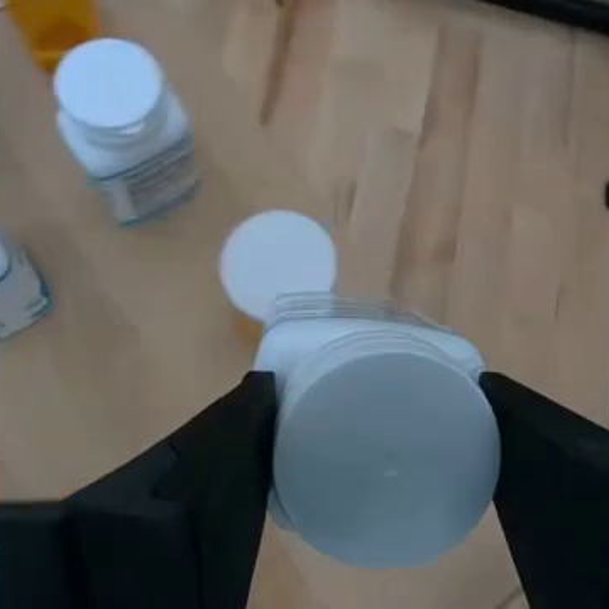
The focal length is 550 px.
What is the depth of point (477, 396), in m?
0.092
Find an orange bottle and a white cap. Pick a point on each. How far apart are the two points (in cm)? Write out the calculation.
Orange bottle: pixel (56, 24), depth ≈ 26.2 cm
White cap: pixel (279, 254), depth ≈ 21.3 cm
Gap in the image plane ≈ 16.2 cm
Depth gap = 26.2 - 21.3 = 4.9 cm
Total distance = √(gap in the image plane² + depth gap²) = √(16.2² + 4.9²) = 16.9 cm
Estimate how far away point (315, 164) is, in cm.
46.4
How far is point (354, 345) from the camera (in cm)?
9.5
